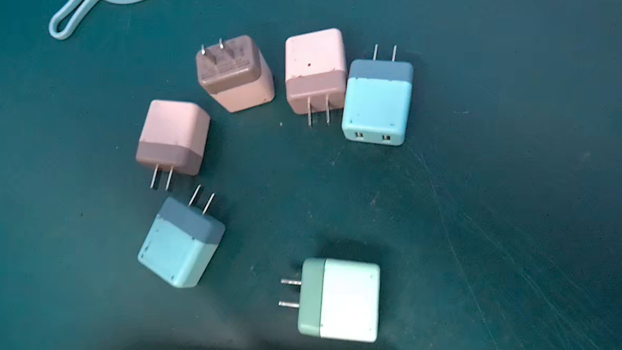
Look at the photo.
the pink plug located at [317, 61] est. width = 40 millimeters
the light-blue plug located at [377, 105] physical width = 40 millimeters
